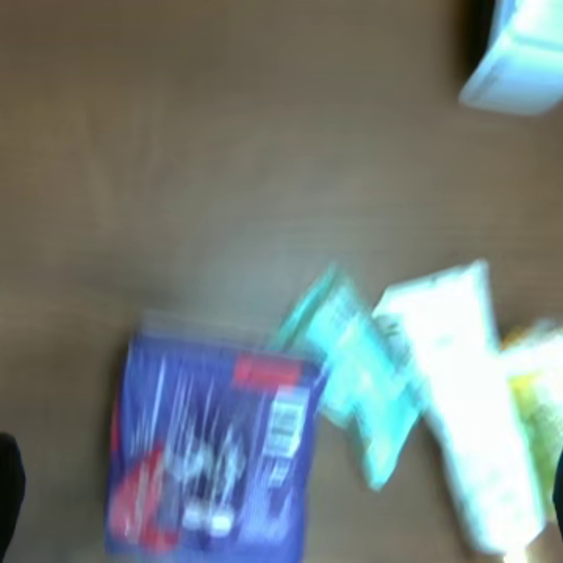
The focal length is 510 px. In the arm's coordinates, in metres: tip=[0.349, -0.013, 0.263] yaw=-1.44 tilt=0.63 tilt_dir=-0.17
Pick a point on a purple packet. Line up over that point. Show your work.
Purple packet: pixel (213, 416)
Where the gripper would land: (201, 390)
Offset right in the image ≈ 0.007 m
Offset up in the image ≈ -0.015 m
Image right, in the arm's axes = (cos(yaw), sin(yaw)) = (cos(-1.44), sin(-1.44)) = (0.130, -0.991)
Image up, in the arm's axes = (-sin(yaw), cos(yaw)) = (0.991, 0.130)
Move = offset right · image right + offset up · image up = 0.007 · (0.130, -0.991) + (-0.015) · (0.991, 0.130) = (-0.014, -0.009) m
Target = tip + move = (0.349, -0.013) + (-0.014, -0.009) = (0.335, -0.022) m
Length of the move = √((-0.014)² + (-0.009)²) = 0.017 m
Lined up already (within 0.02 m)? 0.017 < 0.02, so yes
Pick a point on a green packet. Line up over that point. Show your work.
Green packet: pixel (329, 329)
Where the gripper would land: (201, 390)
Offset right in the image ≈ 0.091 m
Offset up in the image ≈ 0.039 m
Image right, in the arm's axes = (cos(yaw), sin(yaw)) = (cos(-1.44), sin(-1.44)) = (0.130, -0.991)
Image up, in the arm's axes = (-sin(yaw), cos(yaw)) = (0.991, 0.130)
Move = offset right · image right + offset up · image up = 0.091 · (0.130, -0.991) + 0.039 · (0.991, 0.130) = (0.050, -0.085) m
Target = tip + move = (0.349, -0.013) + (0.050, -0.085) = (0.399, -0.098) m
Length of the move = √(0.050² + (-0.085)²) = 0.099 m
Lined up already (within 0.02 m)? 0.099 ≥ 0.02, so no
